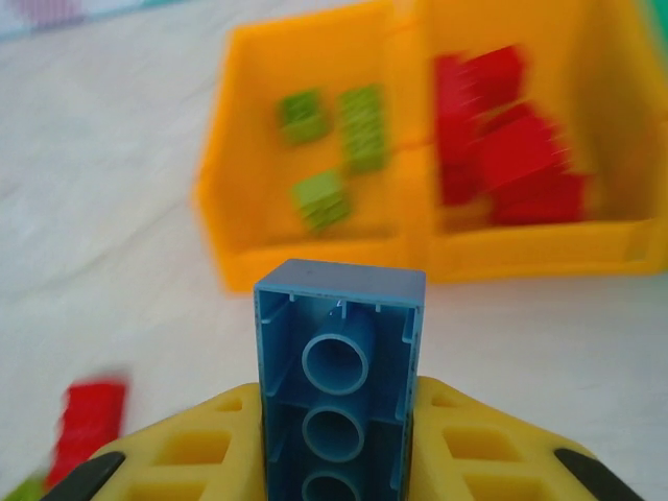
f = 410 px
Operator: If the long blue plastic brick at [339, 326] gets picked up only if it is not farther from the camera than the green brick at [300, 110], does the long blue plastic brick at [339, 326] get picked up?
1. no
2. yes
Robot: 2. yes
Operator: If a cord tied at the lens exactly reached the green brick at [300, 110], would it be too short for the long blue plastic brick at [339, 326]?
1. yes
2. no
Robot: 2. no
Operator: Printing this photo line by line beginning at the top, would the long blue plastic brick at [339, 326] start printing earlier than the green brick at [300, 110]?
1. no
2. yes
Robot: 1. no
